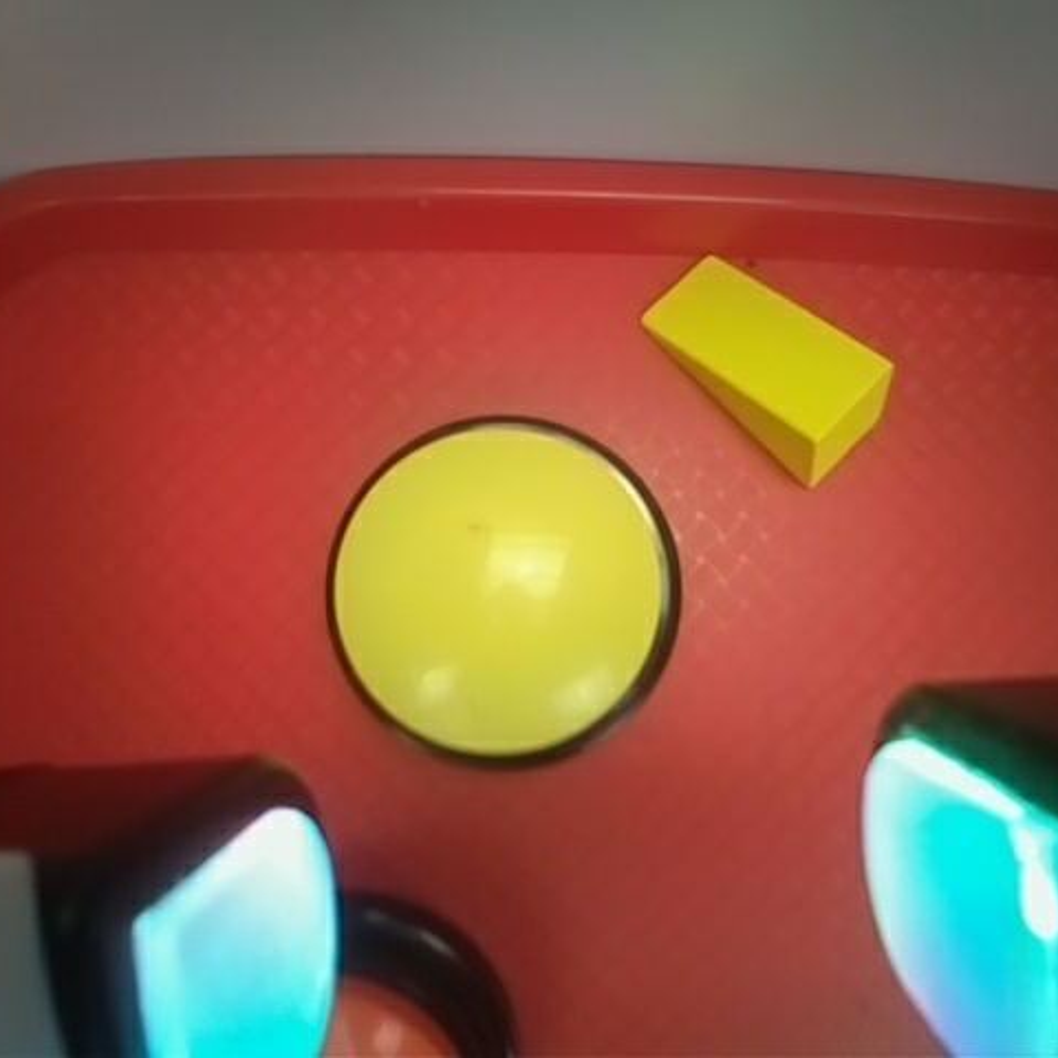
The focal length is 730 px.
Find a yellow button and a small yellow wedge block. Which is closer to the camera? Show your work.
Yellow button: pixel (503, 567), depth ~ 15.4 cm
Small yellow wedge block: pixel (787, 373), depth ~ 18.2 cm
Comparison: 15.4 < 18.2
Closer to the camera: yellow button
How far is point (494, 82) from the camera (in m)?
0.159
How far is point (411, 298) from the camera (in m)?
0.196
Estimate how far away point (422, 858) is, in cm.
18.4
